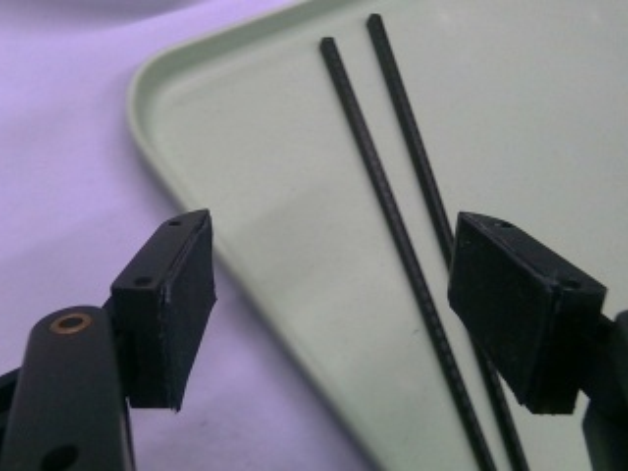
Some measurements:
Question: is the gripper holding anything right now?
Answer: no, the jaws are open with nothing clamped between them.

Question: Pixel (10,46) or pixel (136,267): which one is nearer the camera?
Answer: pixel (136,267)

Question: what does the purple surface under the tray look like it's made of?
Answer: it looks like some kind of cloth or fabric.

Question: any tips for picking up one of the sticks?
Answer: line the jaws up across its narrow width and close gently so it doesn't roll or knock the one next to it.

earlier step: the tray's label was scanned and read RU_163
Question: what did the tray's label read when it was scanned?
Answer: it read RU_163.

Question: How far does the chopsticks at pixel (393,212) lie from the point of view of this shot, in cm? Digits only.
Answer: 17.5

Question: What's the spatial distance between the chopsticks at pixel (393,212) and pixel (136,267), in cm? Digits only.
Answer: 12.0

